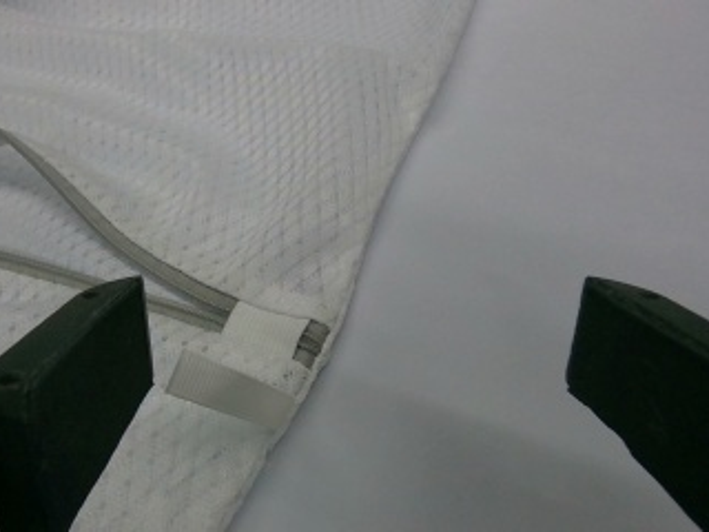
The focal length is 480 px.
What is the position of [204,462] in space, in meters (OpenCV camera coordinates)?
(-0.038, 0.050, 0.119)

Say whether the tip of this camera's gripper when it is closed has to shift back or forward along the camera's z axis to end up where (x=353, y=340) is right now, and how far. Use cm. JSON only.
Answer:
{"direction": "forward", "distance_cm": 3.1}

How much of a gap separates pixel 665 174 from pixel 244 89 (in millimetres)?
171

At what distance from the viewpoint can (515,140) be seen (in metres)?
0.197

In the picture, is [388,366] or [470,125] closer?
[388,366]

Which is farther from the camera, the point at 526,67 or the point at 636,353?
the point at 526,67

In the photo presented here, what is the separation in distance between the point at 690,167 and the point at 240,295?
173mm

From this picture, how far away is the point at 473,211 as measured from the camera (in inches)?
6.88

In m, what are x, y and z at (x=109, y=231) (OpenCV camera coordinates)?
(-0.086, -0.012, 0.162)

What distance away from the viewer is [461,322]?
149 mm

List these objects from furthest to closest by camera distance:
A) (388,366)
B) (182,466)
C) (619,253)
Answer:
(619,253), (388,366), (182,466)

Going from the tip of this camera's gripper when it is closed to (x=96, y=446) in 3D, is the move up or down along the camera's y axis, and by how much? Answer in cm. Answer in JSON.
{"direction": "down", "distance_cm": 2.2}

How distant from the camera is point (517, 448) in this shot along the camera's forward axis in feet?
0.419

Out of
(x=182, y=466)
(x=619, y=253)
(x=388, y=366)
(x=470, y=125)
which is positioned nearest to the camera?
(x=182, y=466)

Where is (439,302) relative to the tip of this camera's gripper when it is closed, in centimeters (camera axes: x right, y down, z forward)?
(2.6, 0.5, 4.0)

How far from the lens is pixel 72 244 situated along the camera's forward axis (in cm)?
16.0

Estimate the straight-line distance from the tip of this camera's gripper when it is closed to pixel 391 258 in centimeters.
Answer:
5.1

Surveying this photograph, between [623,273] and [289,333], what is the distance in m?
0.109

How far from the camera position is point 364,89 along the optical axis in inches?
8.24

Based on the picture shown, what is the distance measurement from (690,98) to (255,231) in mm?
193

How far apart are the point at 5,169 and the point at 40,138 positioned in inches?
0.80

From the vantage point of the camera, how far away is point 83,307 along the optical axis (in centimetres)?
7.6

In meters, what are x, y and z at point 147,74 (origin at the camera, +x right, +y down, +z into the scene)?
(-0.096, -0.089, 0.215)

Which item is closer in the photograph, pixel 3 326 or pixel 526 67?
pixel 3 326

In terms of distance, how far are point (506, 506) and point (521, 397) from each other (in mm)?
29

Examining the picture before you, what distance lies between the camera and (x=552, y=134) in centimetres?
20.0

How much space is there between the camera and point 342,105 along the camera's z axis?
0.204 meters
